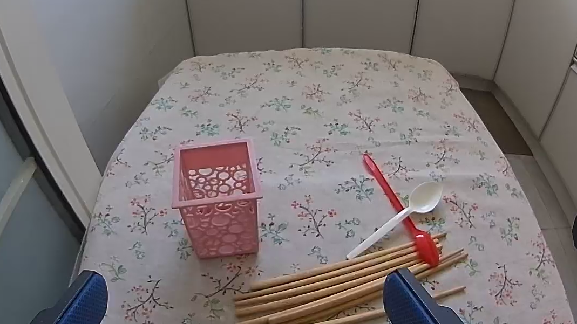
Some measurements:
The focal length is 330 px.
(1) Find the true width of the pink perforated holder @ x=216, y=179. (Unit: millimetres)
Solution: 76 mm
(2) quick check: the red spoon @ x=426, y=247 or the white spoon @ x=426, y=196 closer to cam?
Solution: The red spoon
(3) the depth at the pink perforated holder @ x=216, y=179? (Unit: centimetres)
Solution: 35.9 cm
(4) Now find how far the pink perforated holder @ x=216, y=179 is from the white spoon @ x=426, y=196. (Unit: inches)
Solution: 10.4 in
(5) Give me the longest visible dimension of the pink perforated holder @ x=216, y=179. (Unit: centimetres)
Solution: 11.9 cm
